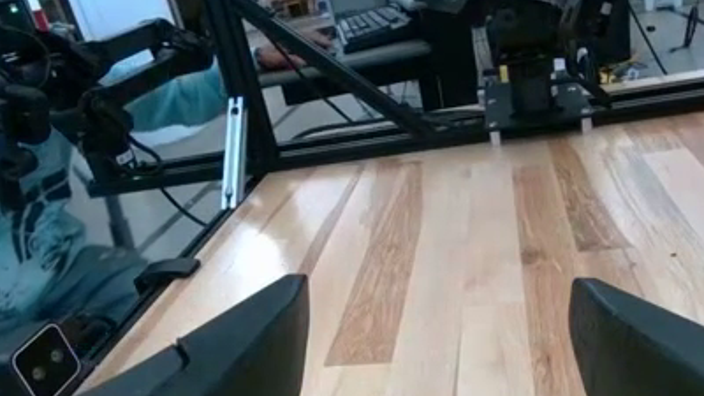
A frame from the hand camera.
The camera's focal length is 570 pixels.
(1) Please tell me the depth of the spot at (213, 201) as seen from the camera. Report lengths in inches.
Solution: Approx. 28.4 inches.
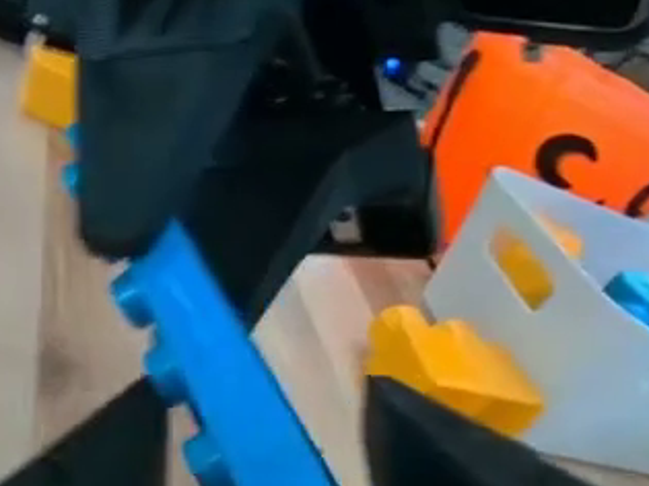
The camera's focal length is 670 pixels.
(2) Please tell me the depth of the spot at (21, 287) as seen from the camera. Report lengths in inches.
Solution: Approx. 9.6 inches.
